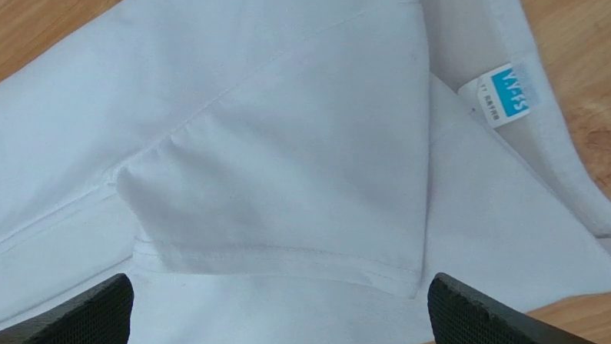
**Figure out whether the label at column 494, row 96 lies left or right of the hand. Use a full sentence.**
The side of the gripper that the label at column 494, row 96 is on is the right.

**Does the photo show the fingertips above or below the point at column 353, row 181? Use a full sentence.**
The fingertips appear below the point at column 353, row 181 in the photo.

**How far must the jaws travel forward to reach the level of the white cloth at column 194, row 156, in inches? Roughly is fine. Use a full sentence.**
The forward offset of the white cloth at column 194, row 156 from the gripper's fingertips along the tool axis is 5 inches.

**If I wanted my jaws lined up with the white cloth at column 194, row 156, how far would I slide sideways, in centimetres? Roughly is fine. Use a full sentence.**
The TCP must translate sideways to align with the white cloth at column 194, row 156, by 5 centimetres to the left.

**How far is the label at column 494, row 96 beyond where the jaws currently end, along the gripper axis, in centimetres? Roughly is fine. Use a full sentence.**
In the pointing direction, the distance still to close between the jaws and the label at column 494, row 96 is 11 centimetres.

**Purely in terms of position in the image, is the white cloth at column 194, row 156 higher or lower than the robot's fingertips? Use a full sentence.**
In the image, the white cloth at column 194, row 156 appears higher than the robot's fingertips.

